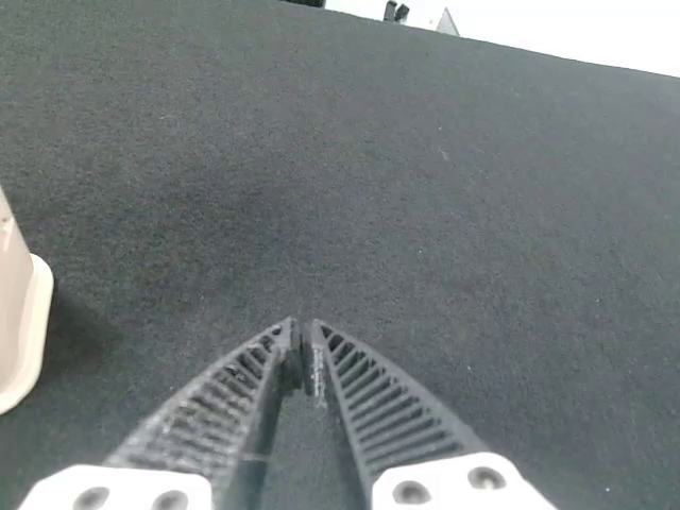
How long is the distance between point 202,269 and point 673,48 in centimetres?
74.7

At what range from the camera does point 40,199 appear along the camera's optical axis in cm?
24.9

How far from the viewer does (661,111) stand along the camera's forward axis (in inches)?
16.97

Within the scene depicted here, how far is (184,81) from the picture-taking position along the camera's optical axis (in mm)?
321

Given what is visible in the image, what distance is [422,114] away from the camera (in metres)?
0.354

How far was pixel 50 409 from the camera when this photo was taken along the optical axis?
0.631 feet

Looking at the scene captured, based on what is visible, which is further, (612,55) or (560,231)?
(612,55)

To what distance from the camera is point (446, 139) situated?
34.1cm

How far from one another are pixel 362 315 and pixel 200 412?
15.5 cm

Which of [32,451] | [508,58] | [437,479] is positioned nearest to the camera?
[437,479]

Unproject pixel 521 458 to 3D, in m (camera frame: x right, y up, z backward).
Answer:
(0.084, -0.094, -0.218)

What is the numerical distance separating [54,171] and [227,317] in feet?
0.417

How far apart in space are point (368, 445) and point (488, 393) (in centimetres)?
16.4

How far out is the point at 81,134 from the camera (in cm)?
27.8

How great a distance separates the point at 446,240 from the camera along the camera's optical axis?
0.285 m

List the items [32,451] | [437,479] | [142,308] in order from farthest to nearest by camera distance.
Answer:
[142,308], [32,451], [437,479]

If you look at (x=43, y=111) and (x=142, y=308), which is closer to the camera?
(x=142, y=308)

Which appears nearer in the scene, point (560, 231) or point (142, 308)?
point (142, 308)

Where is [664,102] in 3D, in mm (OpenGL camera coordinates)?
(303, 134, -442)

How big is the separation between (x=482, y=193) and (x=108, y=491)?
0.284m

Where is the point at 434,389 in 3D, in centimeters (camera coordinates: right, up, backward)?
(4.7, -6.7, -23.0)

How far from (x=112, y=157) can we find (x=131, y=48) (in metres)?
0.104

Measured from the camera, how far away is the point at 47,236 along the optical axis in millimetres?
237
